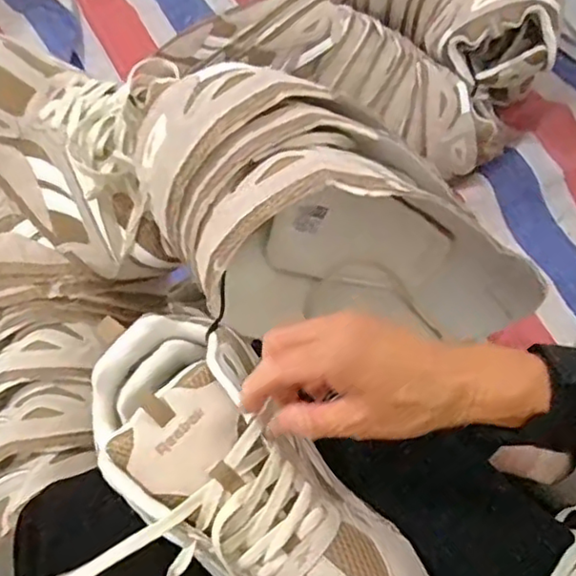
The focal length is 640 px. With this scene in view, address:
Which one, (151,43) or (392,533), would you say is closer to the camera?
(392,533)

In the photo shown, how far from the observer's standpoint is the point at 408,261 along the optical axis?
476 millimetres

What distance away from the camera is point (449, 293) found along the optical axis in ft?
1.616

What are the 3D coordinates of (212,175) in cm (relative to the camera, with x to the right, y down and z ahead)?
(-4.7, -6.9, 39.9)

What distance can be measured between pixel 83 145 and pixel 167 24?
2.050 ft

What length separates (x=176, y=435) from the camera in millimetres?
363

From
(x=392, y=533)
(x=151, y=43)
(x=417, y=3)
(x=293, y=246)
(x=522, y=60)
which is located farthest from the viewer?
(x=151, y=43)

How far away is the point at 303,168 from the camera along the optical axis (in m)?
0.374

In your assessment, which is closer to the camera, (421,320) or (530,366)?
(530,366)

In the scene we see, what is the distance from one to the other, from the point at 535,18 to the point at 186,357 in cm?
60.6

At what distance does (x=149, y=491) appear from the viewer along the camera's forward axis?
0.358 metres

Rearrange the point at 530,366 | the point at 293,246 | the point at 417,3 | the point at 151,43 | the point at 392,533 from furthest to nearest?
the point at 151,43
the point at 417,3
the point at 293,246
the point at 392,533
the point at 530,366

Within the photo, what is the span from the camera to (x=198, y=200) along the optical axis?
15.96 inches

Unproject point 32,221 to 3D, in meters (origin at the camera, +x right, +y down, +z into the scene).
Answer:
(-0.203, -0.052, 0.508)

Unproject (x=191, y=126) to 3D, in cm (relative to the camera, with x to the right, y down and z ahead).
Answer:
(-6.0, -10.0, 40.0)

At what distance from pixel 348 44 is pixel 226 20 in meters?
0.161

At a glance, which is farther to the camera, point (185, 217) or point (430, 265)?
point (430, 265)

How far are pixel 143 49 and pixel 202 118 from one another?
68.1cm

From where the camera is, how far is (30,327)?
0.532m

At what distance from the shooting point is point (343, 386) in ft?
1.057

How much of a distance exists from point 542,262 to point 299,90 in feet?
1.765

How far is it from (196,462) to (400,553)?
13.5cm

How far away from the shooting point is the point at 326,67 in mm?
834
